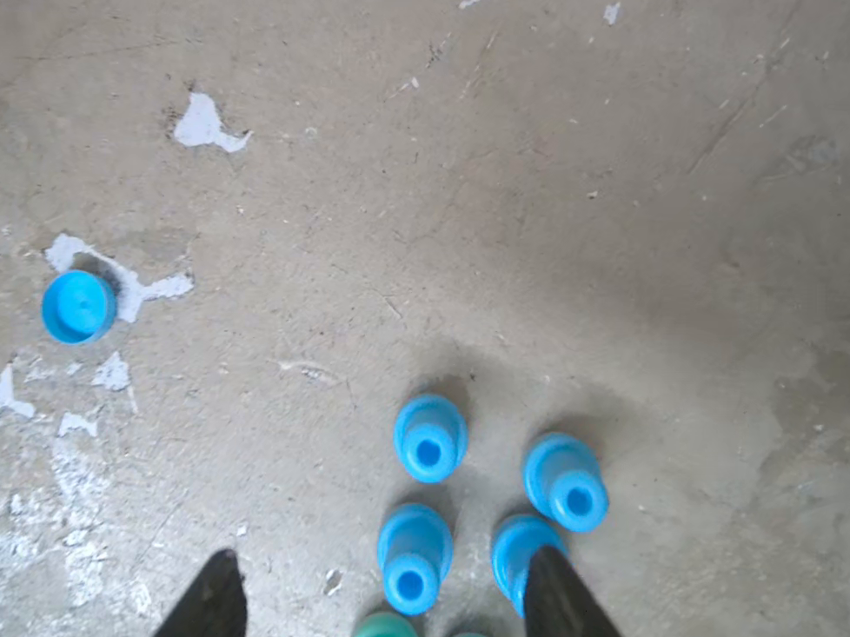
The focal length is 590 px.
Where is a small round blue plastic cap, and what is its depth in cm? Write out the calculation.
Pixel: (80, 302)
Endpoints: (50, 334), (102, 282)
Size in the image = sqrt((102 - 50)^2 + (334 - 282)^2) = 74 px
True size ≈ 2.8 cm
Distance from the camera = focal length * true size / size in the image = 590 * 2.8 / 74 = 22.3 cm
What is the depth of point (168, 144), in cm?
23.6
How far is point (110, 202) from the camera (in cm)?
23.5
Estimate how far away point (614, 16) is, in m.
0.225
